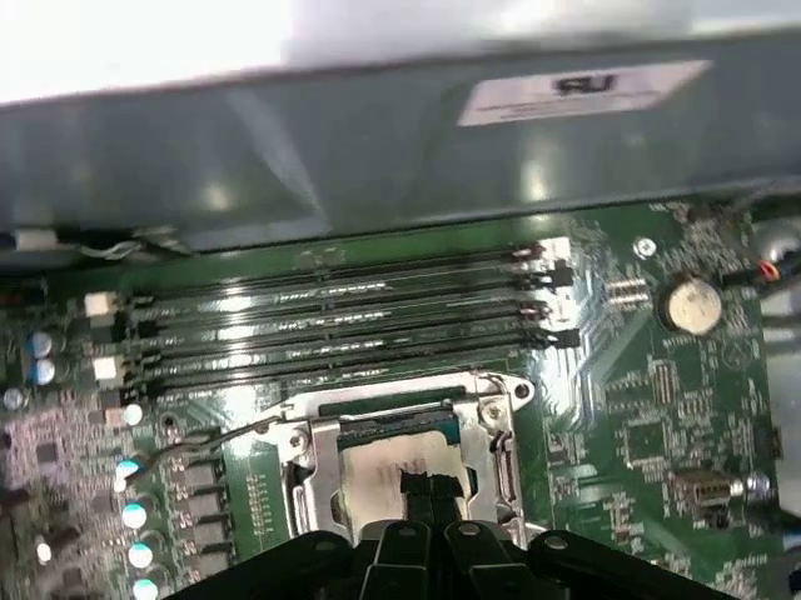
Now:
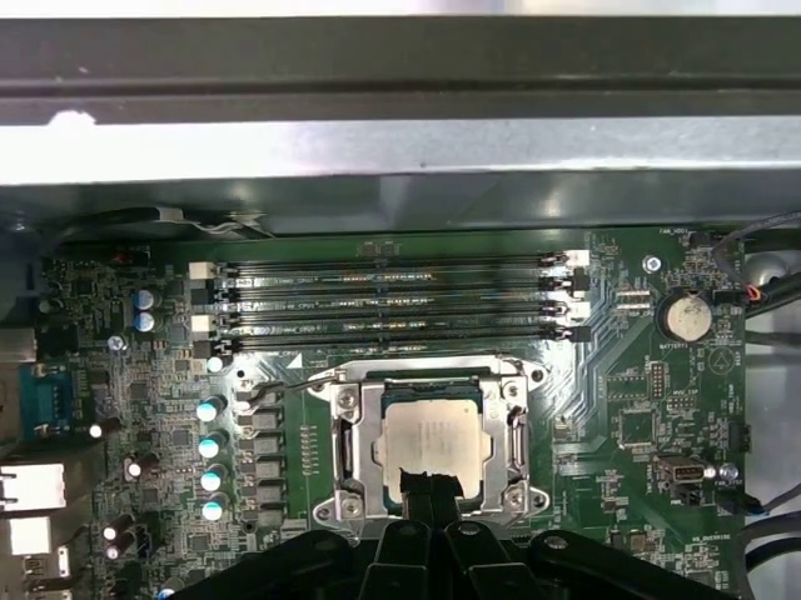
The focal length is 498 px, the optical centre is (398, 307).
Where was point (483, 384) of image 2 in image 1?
[458, 407]
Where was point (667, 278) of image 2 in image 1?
[665, 262]
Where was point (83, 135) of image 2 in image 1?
out of view
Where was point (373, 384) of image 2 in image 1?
[326, 424]
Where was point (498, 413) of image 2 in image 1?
[479, 440]
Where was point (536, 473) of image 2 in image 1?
[531, 506]
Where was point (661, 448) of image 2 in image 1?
[676, 462]
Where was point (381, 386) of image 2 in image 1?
[335, 426]
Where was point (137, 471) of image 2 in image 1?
[46, 554]
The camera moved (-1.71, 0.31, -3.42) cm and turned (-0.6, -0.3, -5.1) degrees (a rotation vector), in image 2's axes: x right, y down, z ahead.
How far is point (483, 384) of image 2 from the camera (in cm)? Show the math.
Match in image 1: (458, 407)
Lens distortion: small
With the camera's turn undone = (458, 407) rotated by (0.6, 0.3, 5.1) degrees = (452, 407)
Shift in x = 452 - 483 = -31 px
Pixels from centre = 452 - 398 = 54 px
Depth = (focal length × move right - pixels from centre × move ahead) / shift = (498 × (-1.71) - 54 × (-3.42)) / (-31) = (-851.58 - (-184.68)) / (-31) = -666.9 / (-31) = 21.5 cm
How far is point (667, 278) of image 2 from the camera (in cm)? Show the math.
Match in image 1: (665, 262)
Lens distortion: small
With the camera's turn undone = (665, 262) rotated by (0.6, 0.3, 5.1) degrees = (672, 281)
Shift in x = 672 - 667 = 5 px, too small to triangulate
Depth ≈ 21.9 cm
